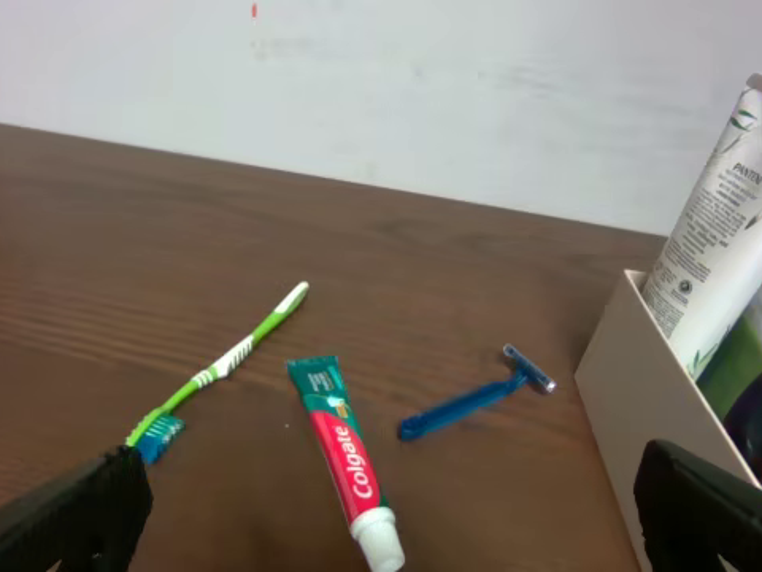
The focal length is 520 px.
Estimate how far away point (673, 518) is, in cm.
8.3
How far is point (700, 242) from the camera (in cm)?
26.9
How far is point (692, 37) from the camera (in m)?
0.485
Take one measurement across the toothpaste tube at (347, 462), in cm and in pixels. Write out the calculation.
True size ≈ 1.9 cm
Endpoints: (331, 469), (367, 456)
Size in the image = √((367 - 331)² + (469 - 456)²) = 38 px
